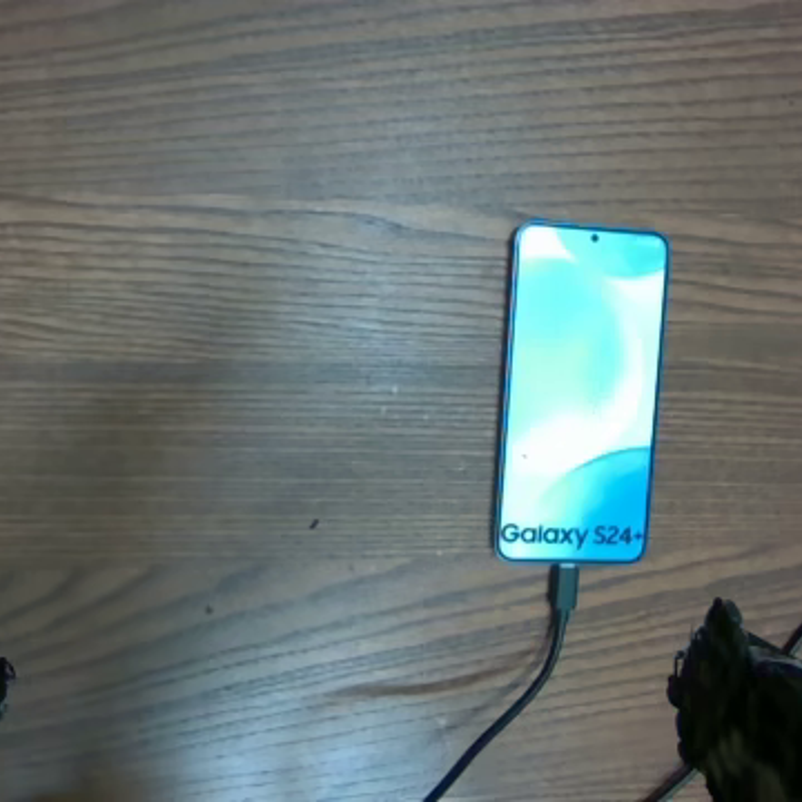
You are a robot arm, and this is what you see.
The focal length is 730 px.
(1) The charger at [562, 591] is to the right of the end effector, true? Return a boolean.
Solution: true
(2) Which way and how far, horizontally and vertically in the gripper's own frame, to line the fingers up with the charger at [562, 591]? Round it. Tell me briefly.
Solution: It's 4 inches right and 6 inches down.
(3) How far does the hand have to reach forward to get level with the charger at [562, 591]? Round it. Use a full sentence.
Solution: Depth-wise, along the approach, the charger at [562, 591] lies in front of the fingers by 8 inches.
